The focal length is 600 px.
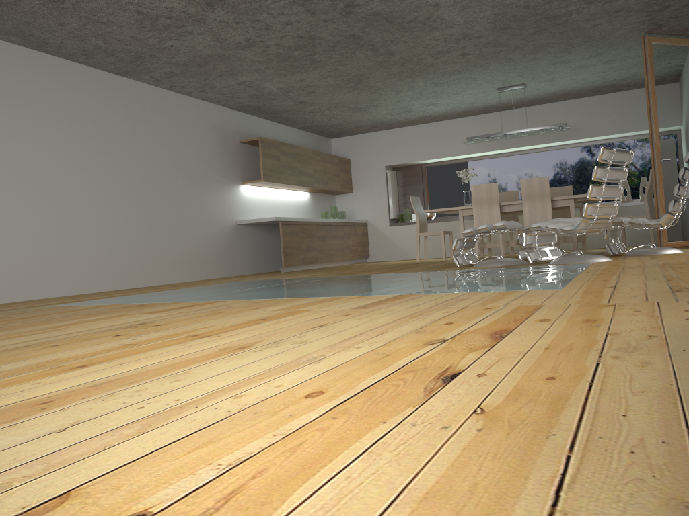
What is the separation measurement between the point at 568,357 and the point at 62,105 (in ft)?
20.1

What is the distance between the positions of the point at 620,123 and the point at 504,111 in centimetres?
183

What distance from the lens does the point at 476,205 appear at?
8095 millimetres

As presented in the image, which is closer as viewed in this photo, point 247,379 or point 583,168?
point 247,379

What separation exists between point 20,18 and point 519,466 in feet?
18.9

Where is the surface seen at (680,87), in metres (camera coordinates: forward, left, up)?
(6.84, -3.85, 1.75)

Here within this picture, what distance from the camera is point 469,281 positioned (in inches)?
154

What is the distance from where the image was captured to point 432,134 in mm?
10771

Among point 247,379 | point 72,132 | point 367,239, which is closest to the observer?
point 247,379

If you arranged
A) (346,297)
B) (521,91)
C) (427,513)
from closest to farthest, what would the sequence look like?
1. (427,513)
2. (346,297)
3. (521,91)

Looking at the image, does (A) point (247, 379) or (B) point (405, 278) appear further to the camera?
(B) point (405, 278)

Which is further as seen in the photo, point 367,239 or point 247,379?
point 367,239

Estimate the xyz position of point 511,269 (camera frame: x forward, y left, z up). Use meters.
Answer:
(5.06, -1.41, -0.25)

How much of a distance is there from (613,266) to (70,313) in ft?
12.2

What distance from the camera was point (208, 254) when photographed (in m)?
8.06

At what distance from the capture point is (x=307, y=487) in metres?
0.67

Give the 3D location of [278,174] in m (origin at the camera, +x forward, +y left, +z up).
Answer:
(9.08, 1.01, 1.00)

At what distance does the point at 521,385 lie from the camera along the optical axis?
3.46ft

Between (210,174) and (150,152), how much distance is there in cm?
115

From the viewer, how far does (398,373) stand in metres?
1.23

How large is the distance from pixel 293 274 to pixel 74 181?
2763mm

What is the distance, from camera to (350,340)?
1714 mm

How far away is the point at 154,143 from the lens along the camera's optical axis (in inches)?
287
